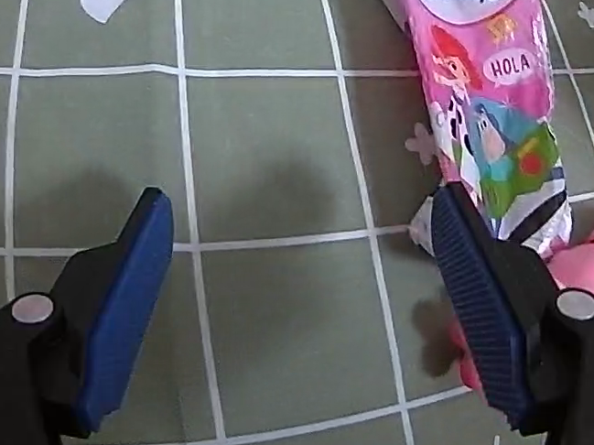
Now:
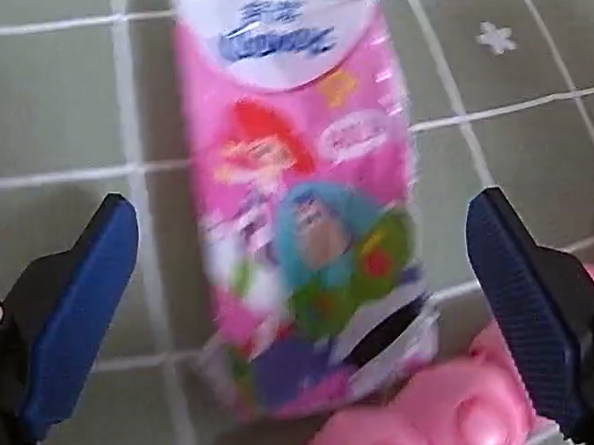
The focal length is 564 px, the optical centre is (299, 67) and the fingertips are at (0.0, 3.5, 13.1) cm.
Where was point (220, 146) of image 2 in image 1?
[431, 55]
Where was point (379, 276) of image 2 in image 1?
[532, 174]
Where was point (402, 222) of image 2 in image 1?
[548, 135]
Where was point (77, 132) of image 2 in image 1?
[283, 38]
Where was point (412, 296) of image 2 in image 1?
[558, 189]
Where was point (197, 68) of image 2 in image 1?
out of view
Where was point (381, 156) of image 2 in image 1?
[529, 84]
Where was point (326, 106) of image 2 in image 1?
[490, 41]
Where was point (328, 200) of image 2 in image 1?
[491, 114]
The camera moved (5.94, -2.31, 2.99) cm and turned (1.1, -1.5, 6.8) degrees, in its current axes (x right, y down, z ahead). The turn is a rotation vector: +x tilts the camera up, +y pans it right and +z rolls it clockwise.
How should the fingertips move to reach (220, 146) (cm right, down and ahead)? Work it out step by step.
Same point in image 1: (431, 55)
Lens distortion: small
Without the rotation = (431, 55) rotated by (-1.1, 1.5, -6.8) degrees = (445, 49)
Disparity in x = 445 - 220 = 225 px
Pixels from centre = 445 - 299 = 146 px
Depth = (focal length * move right - pixels from centre * move ahead) / disparity = (564 * 5.94 - 146 * 2.99) / 225 = (3350.16 - 436.54) / 225 = 2913.62 / 225 = 12.9 cm
Right of the camera = (x - centre x) * depth / focal length = (220 - 299) * 12.9 / 564 = -1.8 cm
Down from the camera = (y - centre y) * depth / focal length = (146 - 67) * 12.9 / 564 = 1.8 cm
Offset = (right, down, depth) - fingertips = (-1.8, 1.8, 12.9) - (0.0, 3.5, 13.1) = (-1.8, -1.7, -0.2) cm
Between the fingers? maybe
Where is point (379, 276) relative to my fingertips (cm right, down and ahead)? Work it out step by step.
Same point in image 1: (532, 174)
Lens distortion: too large to triangulate
Depth: about 12.4 cm
Right of the camera: about 1.9 cm
Down from the camera: about 4.9 cm
Offset = (right, down, depth) - fingertips = (1.9, 4.9, 12.4) - (0.0, 3.5, 13.1) = (1.9, 1.4, -0.7) cm
Between the fingers? maybe
